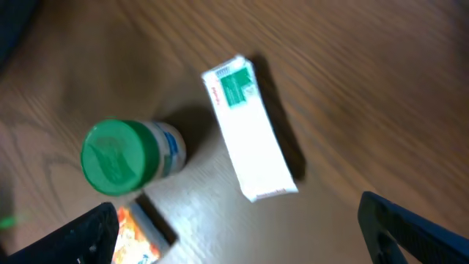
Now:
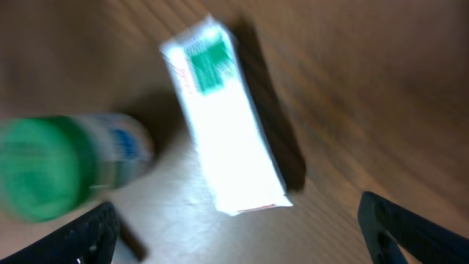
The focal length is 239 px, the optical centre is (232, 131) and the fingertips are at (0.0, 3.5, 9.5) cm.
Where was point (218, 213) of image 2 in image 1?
[238, 200]
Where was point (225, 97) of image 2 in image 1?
[248, 110]
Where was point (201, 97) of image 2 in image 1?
[230, 110]
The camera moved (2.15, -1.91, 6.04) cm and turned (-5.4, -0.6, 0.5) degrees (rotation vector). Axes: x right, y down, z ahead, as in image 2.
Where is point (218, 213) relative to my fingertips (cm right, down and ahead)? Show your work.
Match in image 1: (238, 200)
Lens distortion: small
Without the rotation = (238, 200) rotated by (5.4, 0.6, -0.5) degrees = (241, 176)
Disparity in y = 176 − 213 = -37 px
Pixels from centre = 176 − 131 = 45 px
Depth = (focal length × move down − pixels from centre × move ahead) / disparity = (239 × (-1.91) − 45 × 6.04) / (-37) = (-456.49 − 271.8) / (-37) = -728.29 / (-37) = 19.7 cm
Right of the camera = (x − centre x) × depth / focal length = (218 − 232) × 19.7 / 239 = -1.2 cm
Down from the camera = (y − centre y) × depth / focal length = (213 − 131) × 19.7 / 239 = 6.8 cm
Offset = (right, down, depth) − fingertips = (-1.2, 6.8, 19.7) − (0.0, 3.5, 9.5) = (-1.2, 3.3, 10.2) cm
If I closed now, would that point be between the fingertips? no
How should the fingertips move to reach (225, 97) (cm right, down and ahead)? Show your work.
Match in image 1: (248, 110)
Lens distortion: small
Without the rotation = (248, 110) rotated by (5.4, 0.6, -0.5) degrees = (250, 87)
Disparity in x = 250 − 225 = 25 px
Pixels from centre = 250 − 232 = 18 px
Depth = (focal length × move right − pixels from centre × move ahead) / disparity = (239 × 2.15 − 18 × 6.04) / 25 = (513.85 − 108.72) / 25 = 405.13 / 25 = 16.2 cm
Right of the camera = (x − centre x) × depth / focal length = (225 − 232) × 16.2 / 239 = -0.5 cm
Down from the camera = (y − centre y) × depth / focal length = (97 − 131) × 16.2 / 239 = -2.3 cm
Offset = (right, down, depth) − fingertips = (-0.5, -2.3, 16.2) − (0.0, 3.5, 9.5) = (-0.5, -5.8, 6.7) cm
If I closed now, would that point be between the fingertips? no
